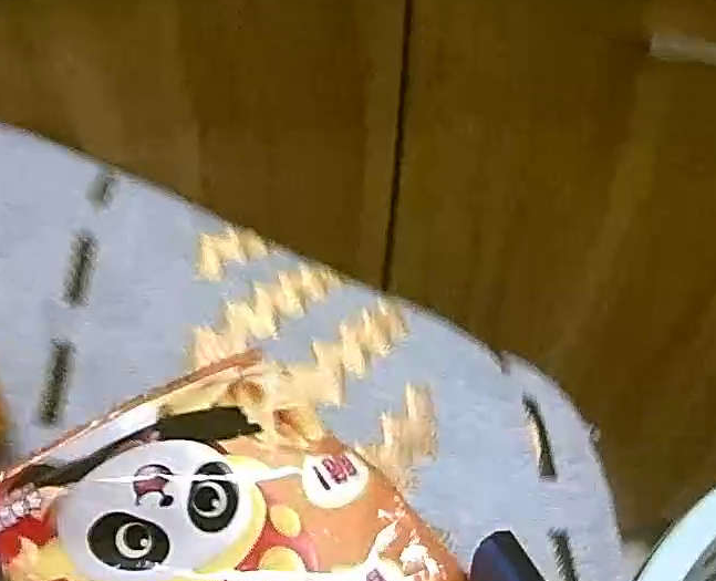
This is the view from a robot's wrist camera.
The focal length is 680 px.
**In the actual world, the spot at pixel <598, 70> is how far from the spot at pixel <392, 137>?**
around 120 millimeters

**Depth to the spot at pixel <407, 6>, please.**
around 298 millimeters

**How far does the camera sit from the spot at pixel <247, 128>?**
around 328 millimeters

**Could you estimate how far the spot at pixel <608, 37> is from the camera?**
around 324 millimeters

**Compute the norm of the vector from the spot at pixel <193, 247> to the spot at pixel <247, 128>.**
around 151 millimeters

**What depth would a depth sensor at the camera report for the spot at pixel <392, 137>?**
around 349 millimeters

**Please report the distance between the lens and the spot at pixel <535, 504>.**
around 159 millimeters

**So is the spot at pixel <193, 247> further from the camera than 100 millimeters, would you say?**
yes

